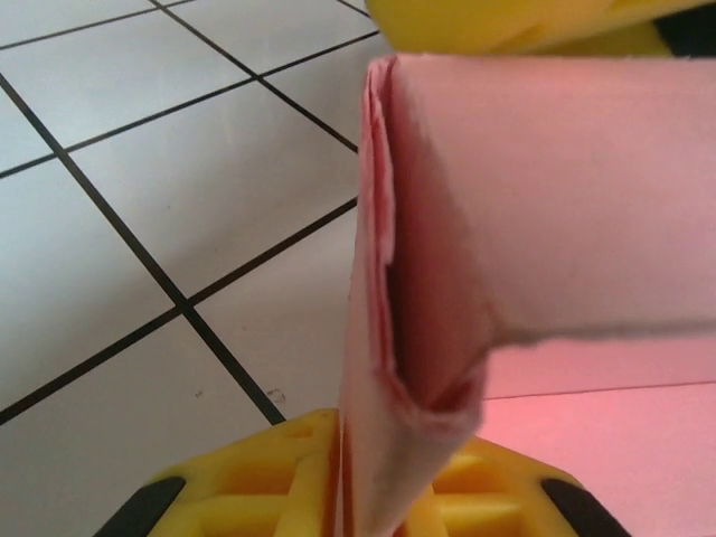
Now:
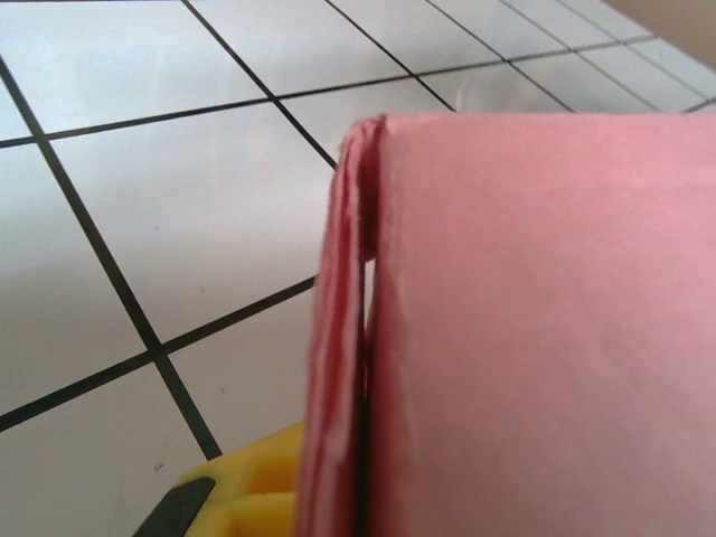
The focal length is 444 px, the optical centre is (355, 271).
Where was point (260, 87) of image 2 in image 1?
[244, 70]
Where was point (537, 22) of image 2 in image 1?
out of view
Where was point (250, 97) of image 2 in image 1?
[237, 80]
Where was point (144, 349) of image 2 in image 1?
[173, 306]
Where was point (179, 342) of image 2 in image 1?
[202, 295]
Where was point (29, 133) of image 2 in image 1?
[49, 150]
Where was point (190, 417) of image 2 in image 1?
[220, 353]
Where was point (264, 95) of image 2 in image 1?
[249, 76]
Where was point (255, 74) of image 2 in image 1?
[238, 60]
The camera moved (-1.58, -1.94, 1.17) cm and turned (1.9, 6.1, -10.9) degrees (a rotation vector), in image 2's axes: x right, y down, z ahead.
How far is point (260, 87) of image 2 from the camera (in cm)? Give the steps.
In image 1: (244, 70)
Lens distortion: small
With the camera's turn undone = (244, 70) rotated by (-1.9, -6.1, 10.9) degrees = (234, 60)
Shift in y = 60 - 87 = -27 px
Pixels from centre = 60 - 271 = -211 px
Depth = (focal length * move down - pixels from centre * move ahead) / shift = (444 * (-1.94) - (-211) * 1.17) / (-27) = (-861.36 - (-246.87)) / (-27) = -614.49 / (-27) = 22.8 cm
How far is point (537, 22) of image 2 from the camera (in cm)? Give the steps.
In image 1: out of view, so can't triangulate
Depth ≈ 40.1 cm
